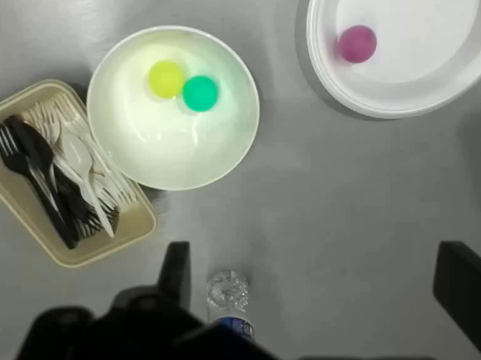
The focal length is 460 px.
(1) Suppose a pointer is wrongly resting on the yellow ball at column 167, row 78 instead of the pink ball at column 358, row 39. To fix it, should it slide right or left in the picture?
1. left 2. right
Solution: 2. right
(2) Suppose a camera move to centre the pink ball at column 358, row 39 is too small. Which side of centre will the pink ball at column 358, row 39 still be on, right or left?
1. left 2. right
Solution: 2. right
